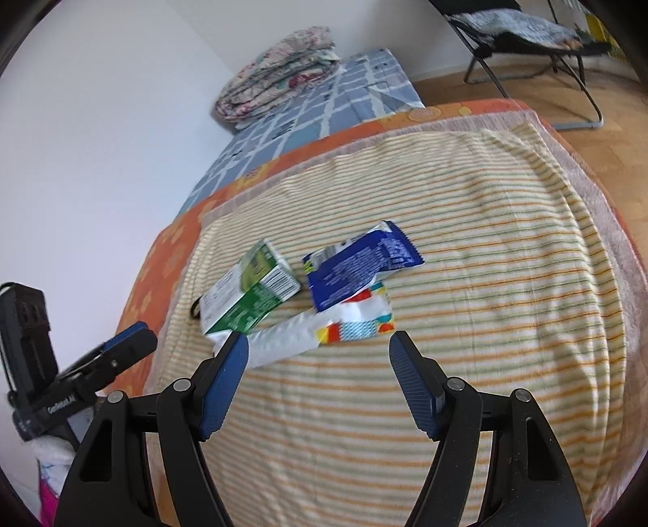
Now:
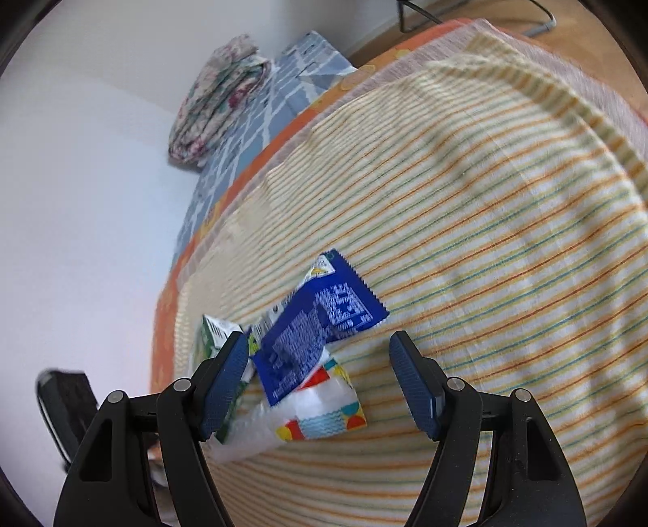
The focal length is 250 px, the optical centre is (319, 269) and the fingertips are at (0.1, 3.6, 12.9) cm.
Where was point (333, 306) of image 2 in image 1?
[392, 247]
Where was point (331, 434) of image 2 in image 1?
[364, 337]
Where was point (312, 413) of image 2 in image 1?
[353, 319]
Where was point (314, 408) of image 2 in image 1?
[354, 316]
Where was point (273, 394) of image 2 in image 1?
[321, 303]
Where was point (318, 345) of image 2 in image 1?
[376, 268]
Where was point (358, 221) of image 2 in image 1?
[410, 210]
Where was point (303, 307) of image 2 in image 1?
[369, 245]
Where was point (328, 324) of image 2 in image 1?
[388, 256]
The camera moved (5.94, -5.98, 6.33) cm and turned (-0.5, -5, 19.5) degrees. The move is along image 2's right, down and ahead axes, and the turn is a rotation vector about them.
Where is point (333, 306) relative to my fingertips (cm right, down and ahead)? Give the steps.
In image 1: (392, 247)
Lens distortion: small
Corrected for the turn = (392, 247) rotated by (0.5, 5, -19.5) degrees = (404, 217)
Disparity in y = 217 − 306 = -89 px
Pixels from centre = 217 − 269 = -52 px
Depth = (focal length × move down − pixels from centre × move ahead) / disparity = (250 × (-5.98) − (-52) × 6.33) / (-89) = (-1495 − (-329.16)) / (-89) = -1165.84 / (-89) = 13.1 cm
Right of the camera = (x − centre x) × depth / focal length = (333 − 319) × 13.1 / 250 = 0.7 cm
Down from the camera = (y − centre y) × depth / focal length = (306 − 269) × 13.1 / 250 = 1.9 cm
Offset = (right, down, depth) − fingertips = (0.7, 1.9, 13.1) − (0.1, 3.6, 12.9) = (0.6, -1.7, 0.2) cm
Between the fingers? maybe
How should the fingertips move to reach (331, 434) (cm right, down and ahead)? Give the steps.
In image 1: (364, 337)
Lens distortion: too large to triangulate
Depth ≈ 11.6 cm
Right of the camera ≈ 0.7 cm
Down from the camera ≈ 9.1 cm
Offset = (right, down, depth) − fingertips = (0.7, 9.1, 11.6) − (0.1, 3.6, 12.9) = (0.6, 5.5, -1.3) cm
Between the fingers? no
